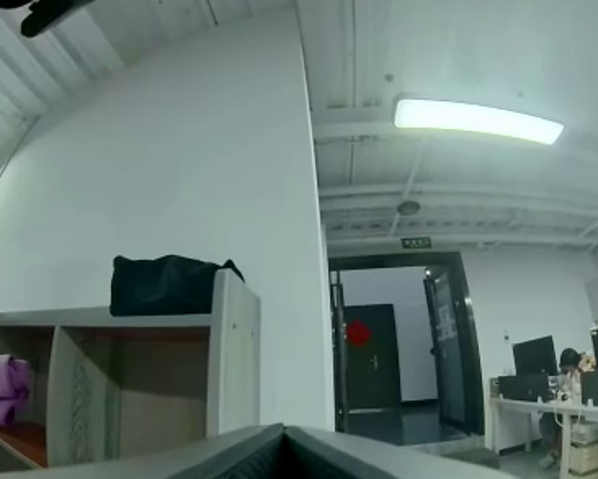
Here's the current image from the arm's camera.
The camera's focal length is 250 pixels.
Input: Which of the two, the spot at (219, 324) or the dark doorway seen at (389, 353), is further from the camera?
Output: The dark doorway seen at (389, 353).
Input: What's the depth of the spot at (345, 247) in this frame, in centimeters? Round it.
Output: 323 cm.
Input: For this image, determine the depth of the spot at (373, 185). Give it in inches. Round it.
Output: 91 in.
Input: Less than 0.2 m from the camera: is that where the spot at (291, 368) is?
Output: No.
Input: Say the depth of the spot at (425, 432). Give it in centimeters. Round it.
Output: 232 cm.
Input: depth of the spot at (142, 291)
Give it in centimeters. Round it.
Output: 30 cm.
